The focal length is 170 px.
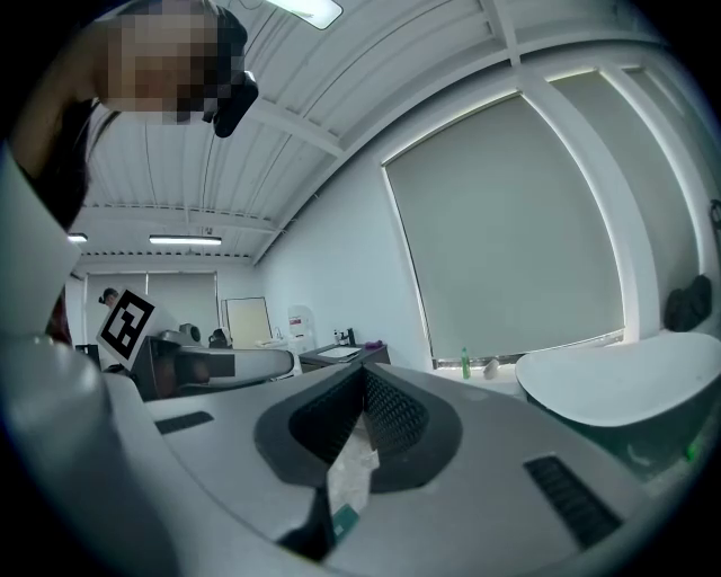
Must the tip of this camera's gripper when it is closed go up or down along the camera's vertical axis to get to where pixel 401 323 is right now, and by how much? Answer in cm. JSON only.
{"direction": "down", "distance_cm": 29.2}

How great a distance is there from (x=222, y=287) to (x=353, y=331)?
13.007ft

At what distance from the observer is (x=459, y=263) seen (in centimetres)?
124.5

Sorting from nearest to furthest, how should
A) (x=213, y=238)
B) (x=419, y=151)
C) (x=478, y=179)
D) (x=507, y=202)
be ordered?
(x=507, y=202) → (x=478, y=179) → (x=419, y=151) → (x=213, y=238)

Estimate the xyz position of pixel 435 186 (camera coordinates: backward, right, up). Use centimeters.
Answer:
(-132.3, 65.3, 86.7)

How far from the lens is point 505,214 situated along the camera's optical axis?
38.41 inches

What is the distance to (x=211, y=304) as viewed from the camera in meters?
3.516

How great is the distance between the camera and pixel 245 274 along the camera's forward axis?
13.561 ft

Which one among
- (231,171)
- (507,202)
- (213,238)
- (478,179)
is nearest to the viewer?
(507,202)

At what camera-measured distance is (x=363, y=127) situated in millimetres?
1378

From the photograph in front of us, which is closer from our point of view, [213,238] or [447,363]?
[447,363]

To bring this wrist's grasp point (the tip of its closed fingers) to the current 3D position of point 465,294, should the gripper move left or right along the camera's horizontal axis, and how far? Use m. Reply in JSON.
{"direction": "right", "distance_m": 0.826}

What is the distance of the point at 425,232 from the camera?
143.0 cm

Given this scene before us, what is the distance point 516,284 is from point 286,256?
3.265m

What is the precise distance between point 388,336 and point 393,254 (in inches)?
29.61

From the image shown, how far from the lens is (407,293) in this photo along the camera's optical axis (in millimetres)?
1393

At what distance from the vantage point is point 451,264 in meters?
1.290

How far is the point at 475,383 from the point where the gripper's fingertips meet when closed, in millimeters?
1378

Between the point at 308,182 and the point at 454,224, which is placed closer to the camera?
the point at 454,224

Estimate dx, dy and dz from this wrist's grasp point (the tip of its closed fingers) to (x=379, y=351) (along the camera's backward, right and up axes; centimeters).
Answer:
(-132.9, 16.0, -53.5)

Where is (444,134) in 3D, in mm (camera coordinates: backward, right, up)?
(-1193, 773, 1398)

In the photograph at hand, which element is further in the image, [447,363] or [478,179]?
[447,363]

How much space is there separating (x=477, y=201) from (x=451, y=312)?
92.0cm

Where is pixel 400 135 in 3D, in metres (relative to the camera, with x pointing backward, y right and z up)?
(-1.342, 0.381, 1.460)

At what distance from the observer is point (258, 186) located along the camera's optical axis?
203.5cm

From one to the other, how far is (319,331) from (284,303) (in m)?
1.272

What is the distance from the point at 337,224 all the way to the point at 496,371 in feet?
6.938
